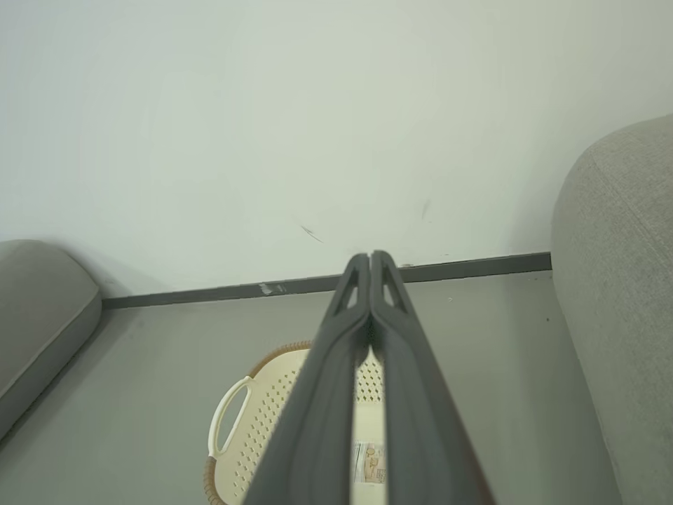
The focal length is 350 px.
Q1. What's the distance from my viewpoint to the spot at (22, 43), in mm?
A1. Somewhere near 635mm.

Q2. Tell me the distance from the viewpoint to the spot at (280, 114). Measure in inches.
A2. Maybe 23.5in.

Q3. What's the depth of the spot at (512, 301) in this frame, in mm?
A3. The spot at (512, 301) sits about 635mm away.

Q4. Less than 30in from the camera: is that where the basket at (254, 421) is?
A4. Yes.

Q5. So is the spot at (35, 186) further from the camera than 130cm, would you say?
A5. No.

